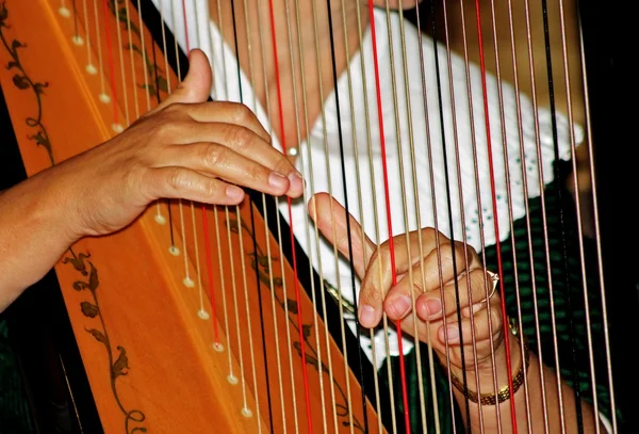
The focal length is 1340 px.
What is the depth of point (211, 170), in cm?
97.7
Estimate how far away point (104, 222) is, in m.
1.07
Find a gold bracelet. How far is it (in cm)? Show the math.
Position in the image: (506, 388)
Edges: (476, 401), (527, 340)
Size in pixels = sqrt((527 - 476)^2 + (401 - 340)^2) = 80 px
Actual size: about 6.0 cm
Distance = focal length * actual size / size in pixels = 1340 * 6.0 / 80 = 100.5 cm
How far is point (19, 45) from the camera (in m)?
1.24
